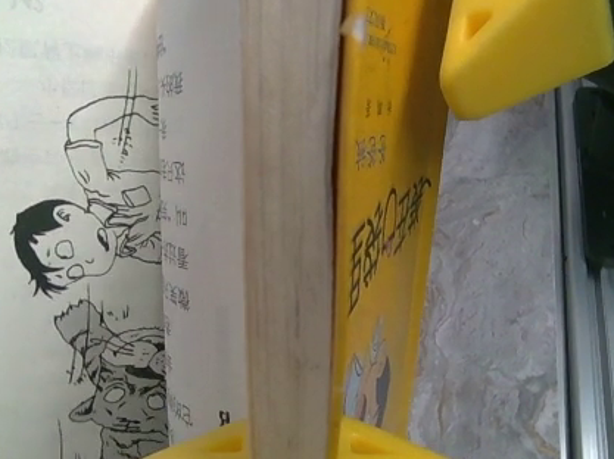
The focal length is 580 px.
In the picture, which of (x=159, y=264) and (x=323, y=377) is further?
(x=159, y=264)

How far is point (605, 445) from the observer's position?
314 mm

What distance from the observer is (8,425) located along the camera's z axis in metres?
0.134

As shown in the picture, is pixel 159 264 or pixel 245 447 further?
pixel 159 264

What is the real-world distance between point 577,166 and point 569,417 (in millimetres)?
215

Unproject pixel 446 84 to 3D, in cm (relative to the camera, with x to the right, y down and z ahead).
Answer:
(2.9, -3.0, 12.0)

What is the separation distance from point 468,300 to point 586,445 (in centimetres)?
11.4

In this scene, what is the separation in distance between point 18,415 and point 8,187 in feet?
0.180

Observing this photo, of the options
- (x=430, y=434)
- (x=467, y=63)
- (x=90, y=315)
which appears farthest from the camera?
(x=430, y=434)

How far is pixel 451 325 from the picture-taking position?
0.385 m

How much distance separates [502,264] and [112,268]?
13.04 inches

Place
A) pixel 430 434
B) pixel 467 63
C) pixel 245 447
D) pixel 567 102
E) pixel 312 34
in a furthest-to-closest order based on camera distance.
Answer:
pixel 567 102
pixel 430 434
pixel 467 63
pixel 245 447
pixel 312 34

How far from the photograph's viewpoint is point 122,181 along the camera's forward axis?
13.5 centimetres

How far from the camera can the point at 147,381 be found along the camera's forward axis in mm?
143

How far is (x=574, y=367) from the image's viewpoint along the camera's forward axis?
0.350m

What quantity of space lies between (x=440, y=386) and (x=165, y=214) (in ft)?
0.906

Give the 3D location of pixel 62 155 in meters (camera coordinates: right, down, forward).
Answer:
(-0.056, -0.017, 0.130)

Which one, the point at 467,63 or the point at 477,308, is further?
the point at 477,308

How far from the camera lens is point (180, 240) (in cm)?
12.1

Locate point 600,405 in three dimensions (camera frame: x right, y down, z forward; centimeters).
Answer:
(16.7, 10.0, 33.1)

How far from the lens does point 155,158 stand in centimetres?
13.6

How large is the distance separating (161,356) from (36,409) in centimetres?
3.2

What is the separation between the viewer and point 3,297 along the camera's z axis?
0.130m
